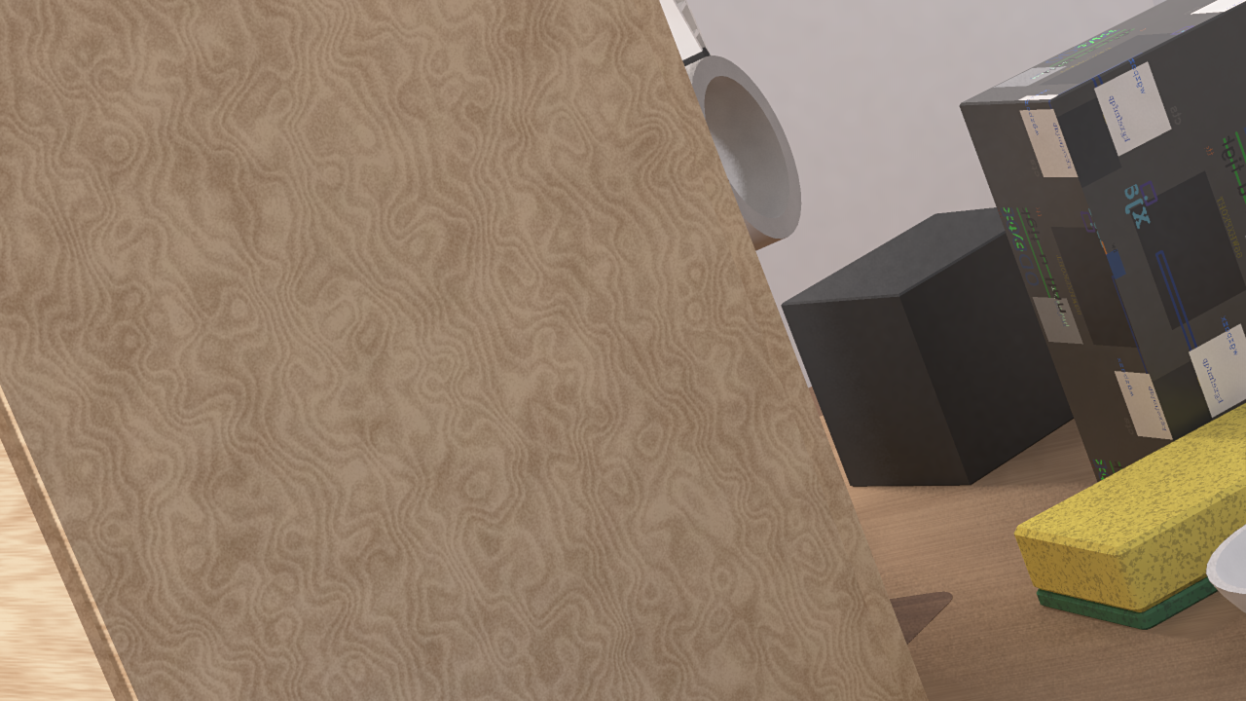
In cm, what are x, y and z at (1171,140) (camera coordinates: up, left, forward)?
(7.3, -19.1, 127.4)

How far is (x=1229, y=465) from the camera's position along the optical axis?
1225 millimetres

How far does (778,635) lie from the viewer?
1.116m

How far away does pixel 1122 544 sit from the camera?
1189 mm

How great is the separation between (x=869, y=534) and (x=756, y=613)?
30.1cm

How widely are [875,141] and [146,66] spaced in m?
3.831

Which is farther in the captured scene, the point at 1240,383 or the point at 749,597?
the point at 1240,383

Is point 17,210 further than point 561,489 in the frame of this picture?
No

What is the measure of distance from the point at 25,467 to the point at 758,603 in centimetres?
25.1

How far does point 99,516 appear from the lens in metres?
0.972

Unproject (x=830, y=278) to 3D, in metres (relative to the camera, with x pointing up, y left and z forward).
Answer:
(0.029, -0.083, 1.466)

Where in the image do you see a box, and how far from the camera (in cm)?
(929, 356), 140.6 cm

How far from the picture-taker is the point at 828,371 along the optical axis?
1453mm

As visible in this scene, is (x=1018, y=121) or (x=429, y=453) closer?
(x=429, y=453)

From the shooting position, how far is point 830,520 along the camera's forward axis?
113.2 centimetres

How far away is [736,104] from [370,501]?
84.2 centimetres

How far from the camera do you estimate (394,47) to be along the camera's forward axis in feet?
3.413

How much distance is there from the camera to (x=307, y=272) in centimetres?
101.7
